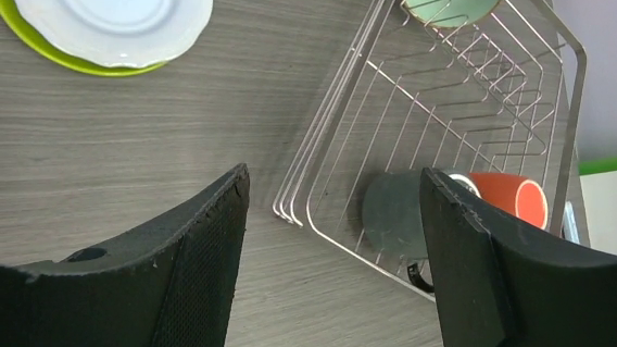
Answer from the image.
**Which side of the image would the orange mug near (x=517, y=196) move toward on its way to the lime-green plate near (x=15, y=22), the left or the right?**
Left

**moving the gripper 30 cm forward: do the fingertips end up past the orange mug near (x=517, y=196)? Return a boolean.**
True

**When the lime-green plate near (x=15, y=22) is moved to the orange mug near (x=517, y=196), is the motion up or down in the image?**
Down

